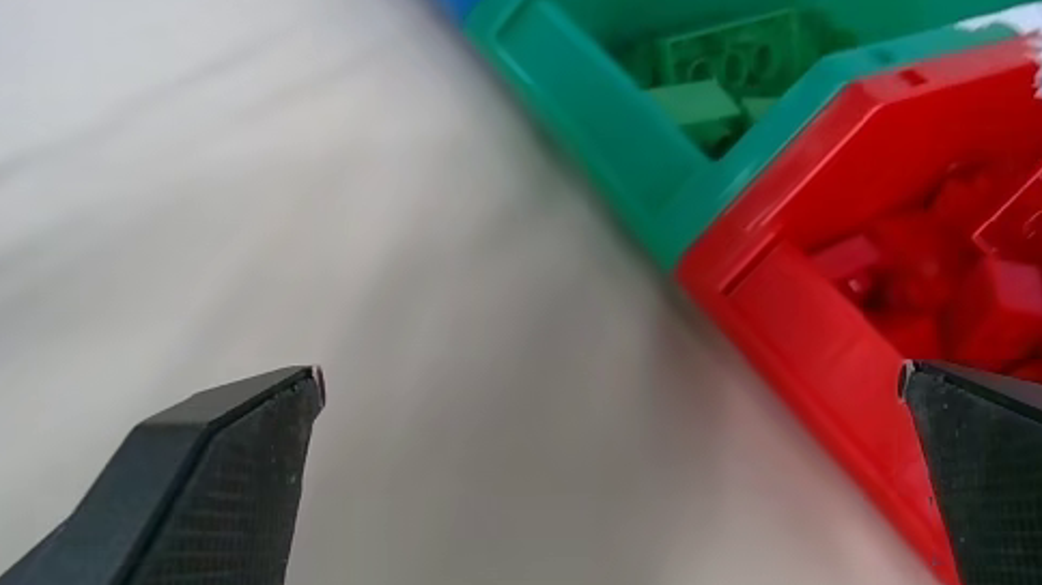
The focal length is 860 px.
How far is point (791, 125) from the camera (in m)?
0.219
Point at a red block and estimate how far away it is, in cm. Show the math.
Pixel: (997, 319)
Edges: (959, 293), (1041, 340)
Size in the image = sqrt((1041 - 959)^2 + (340 - 293)^2) = 95 px
Physical size ≈ 2.4 cm
Depth = focal length * physical size / size in the image = 860 * 2.4 / 95 = 21.7 cm
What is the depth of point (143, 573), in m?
0.061
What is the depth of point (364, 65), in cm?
31.3
